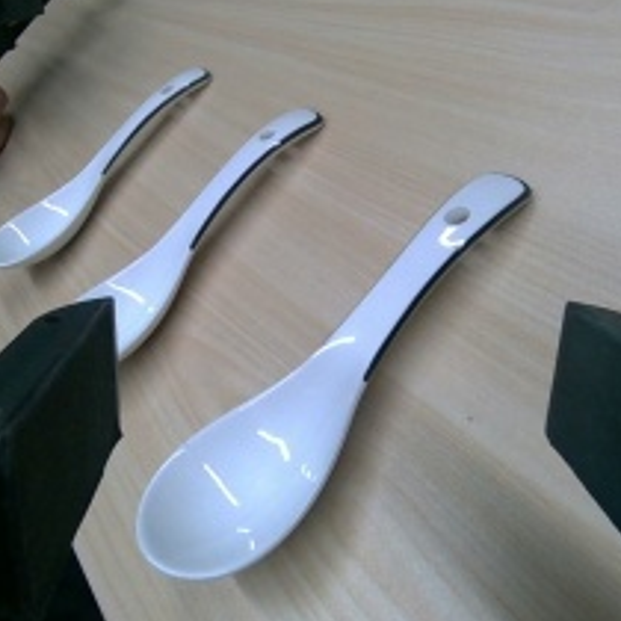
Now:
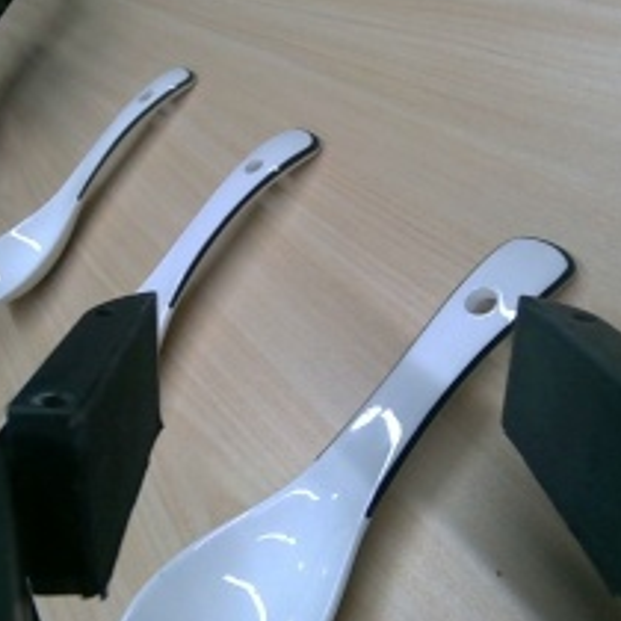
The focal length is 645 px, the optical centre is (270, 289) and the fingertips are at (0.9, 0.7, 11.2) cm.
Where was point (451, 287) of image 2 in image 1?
[429, 214]
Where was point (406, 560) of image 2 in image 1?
[394, 419]
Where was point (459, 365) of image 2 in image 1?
[434, 268]
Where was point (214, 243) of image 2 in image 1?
[228, 201]
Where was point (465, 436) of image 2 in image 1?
[441, 322]
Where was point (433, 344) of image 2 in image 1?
[413, 256]
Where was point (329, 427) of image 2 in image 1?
[327, 331]
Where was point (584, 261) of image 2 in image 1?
[539, 188]
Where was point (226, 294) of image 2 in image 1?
[239, 241]
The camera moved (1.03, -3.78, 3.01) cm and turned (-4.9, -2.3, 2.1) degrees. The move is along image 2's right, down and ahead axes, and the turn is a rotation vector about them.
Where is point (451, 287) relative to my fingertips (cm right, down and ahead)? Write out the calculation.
In image 1: (429, 214)
Lens distortion: small
Without the rotation = (429, 214) rotated by (4.9, 2.3, -2.1) degrees = (455, 150)
Shift in y = 150 − 287 = -137 px
Pixels from centre = 150 − 289 = -139 px
Depth = (focal length × move down − pixels from centre × move ahead) ÷ shift = (645 × (-3.78) − (-139) × 3.01) ÷ (-137) = (-2438.1 − (-418.39)) ÷ (-137) = -2019.71 ÷ (-137) = 14.7 cm
Right of the camera = (x − centre x) × depth ÷ focal length = (451 − 270) × 14.7 ÷ 645 = 4.1 cm
Down from the camera = (y − centre y) × depth ÷ focal length = (287 − 289) × 14.7 ÷ 645 = 0.0 cm
Offset = (right, down, depth) − fingertips = (4.1, 0.0, 14.7) − (0.9, 0.7, 11.2) = (3.2, -0.7, 3.5) cm
Between the fingers? no
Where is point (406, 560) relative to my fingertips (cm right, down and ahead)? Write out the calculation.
In image 1: (394, 419)
Lens distortion: small
Without the rotation = (394, 419) rotated by (4.9, 2.3, -2.1) degrees = (423, 358)
Shift in y = 358 − 560 = -202 px
Pixels from centre = 358 − 289 = 69 px
Depth = (focal length × move down − pixels from centre × move ahead) ÷ shift = (645 × (-3.78) − 69 × 3.01) ÷ (-202) = (-2438.1 − 207.69) ÷ (-202) = -2645.79 ÷ (-202) = 13.1 cm
Right of the camera = (x − centre x) × depth ÷ focal length = (406 − 270) × 13.1 ÷ 645 = 2.8 cm
Down from the camera = (y − centre y) × depth ÷ focal length = (560 − 289) × 13.1 ÷ 645 = 5.5 cm
Offset = (right, down, depth) − fingertips = (2.8, 5.5, 13.1) − (0.9, 0.7, 11.2) = (1.9, 4.8, 1.9) cm
Between the fingers? no
